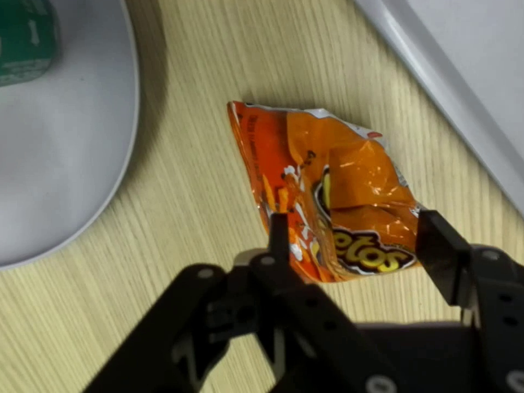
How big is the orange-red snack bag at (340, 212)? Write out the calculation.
Real span ≈ 8.3 cm
Edges: (307, 110), (361, 276)
Span in pixels = √((361 - 307)² + (276 - 110)²) = 175 px
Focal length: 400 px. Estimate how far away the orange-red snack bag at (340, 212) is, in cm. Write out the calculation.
Depth = focal length × real span / span in pixels = 400 × 8.3 / 175 = 19.0 cm
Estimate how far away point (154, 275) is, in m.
0.274
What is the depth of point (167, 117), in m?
0.231
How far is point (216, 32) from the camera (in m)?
0.213
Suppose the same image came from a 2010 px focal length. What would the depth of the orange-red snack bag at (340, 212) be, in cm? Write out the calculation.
Depth = focal length × real span / span in pixels = 2010 × 8.3 / 175 = 95.3 cm
